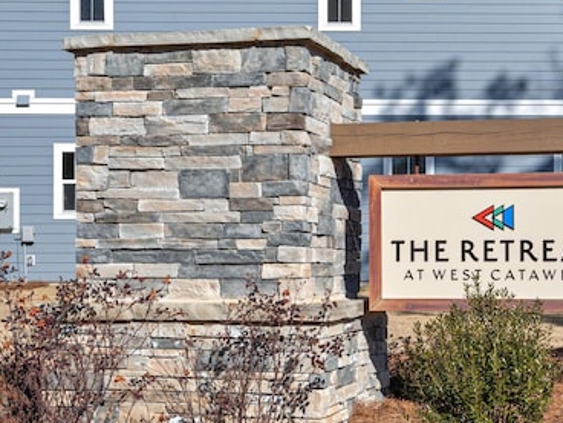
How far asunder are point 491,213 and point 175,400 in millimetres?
2639

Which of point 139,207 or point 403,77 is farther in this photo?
point 403,77

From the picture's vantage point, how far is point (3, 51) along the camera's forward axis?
19.9 metres

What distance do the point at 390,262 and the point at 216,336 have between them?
57.3 inches

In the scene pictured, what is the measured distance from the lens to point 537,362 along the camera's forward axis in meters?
5.95

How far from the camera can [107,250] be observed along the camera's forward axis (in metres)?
7.88

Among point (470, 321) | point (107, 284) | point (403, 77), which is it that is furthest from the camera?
point (403, 77)

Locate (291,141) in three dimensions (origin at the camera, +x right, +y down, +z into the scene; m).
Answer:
(0.07, -0.48, 7.52)

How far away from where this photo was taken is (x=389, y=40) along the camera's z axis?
19.7m

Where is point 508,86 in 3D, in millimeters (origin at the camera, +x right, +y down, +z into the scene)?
(4149, -2281, 19616)

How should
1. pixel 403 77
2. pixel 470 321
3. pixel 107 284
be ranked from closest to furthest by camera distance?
pixel 470 321 → pixel 107 284 → pixel 403 77

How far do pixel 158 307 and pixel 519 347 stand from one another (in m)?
2.69

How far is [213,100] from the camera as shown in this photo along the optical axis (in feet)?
25.3

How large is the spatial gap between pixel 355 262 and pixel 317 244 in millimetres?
1150

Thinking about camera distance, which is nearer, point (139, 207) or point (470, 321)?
point (470, 321)

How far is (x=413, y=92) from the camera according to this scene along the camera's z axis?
775 inches

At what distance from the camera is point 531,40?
19.6 m

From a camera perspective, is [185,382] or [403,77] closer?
[185,382]

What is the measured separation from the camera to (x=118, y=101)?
26.0ft

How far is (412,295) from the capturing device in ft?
26.1

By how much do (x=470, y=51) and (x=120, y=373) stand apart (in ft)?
44.0

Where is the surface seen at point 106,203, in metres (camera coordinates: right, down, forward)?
(-1.26, -0.06, 7.91)

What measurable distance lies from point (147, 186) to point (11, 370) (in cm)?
189
